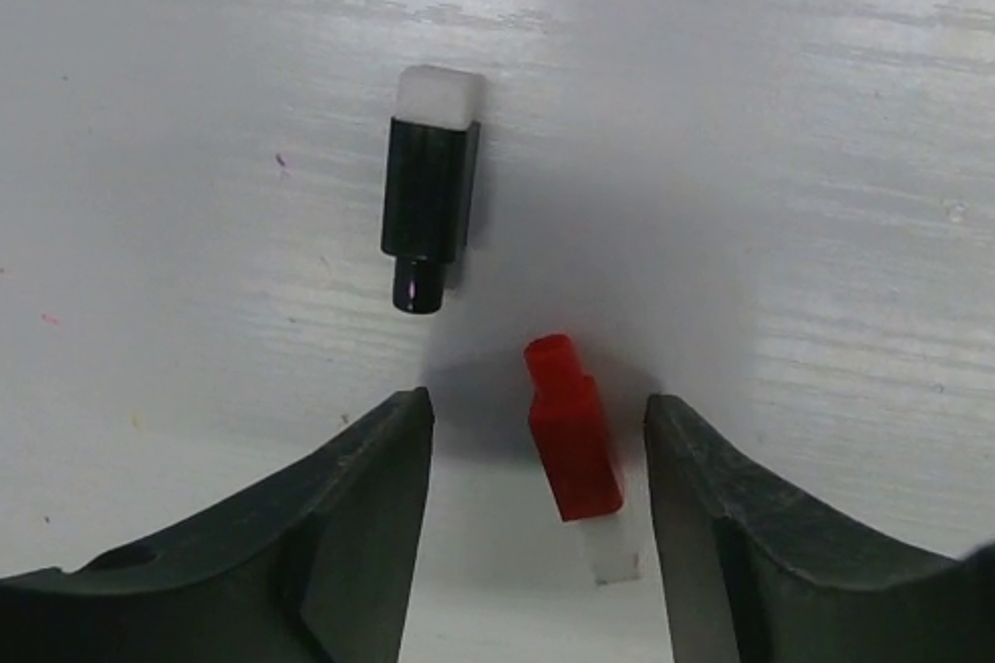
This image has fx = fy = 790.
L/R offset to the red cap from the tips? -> 0.6 centimetres to the right.
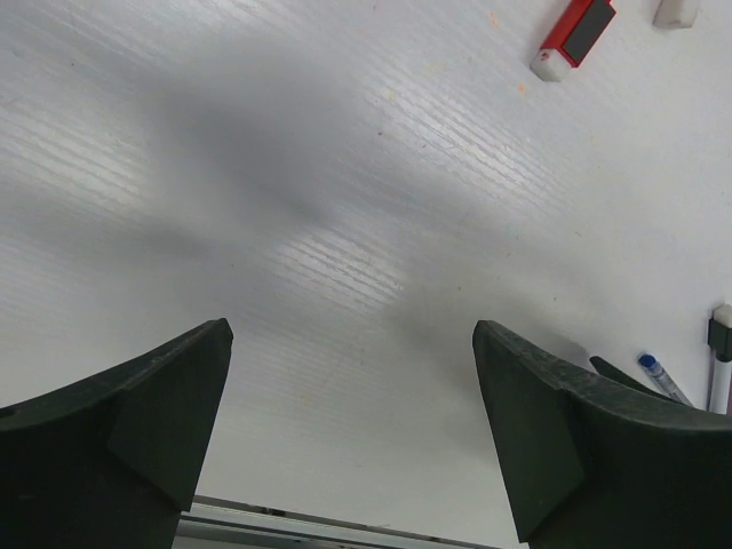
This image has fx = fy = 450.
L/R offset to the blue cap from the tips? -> 17.6 centimetres to the right.
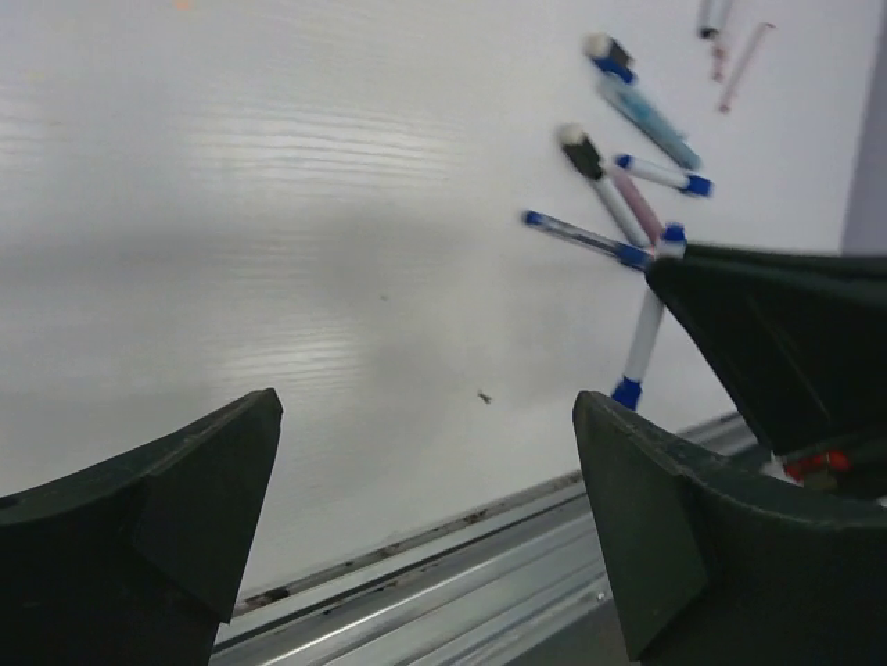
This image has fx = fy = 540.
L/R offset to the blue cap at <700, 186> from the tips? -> 19.2 centimetres to the right.
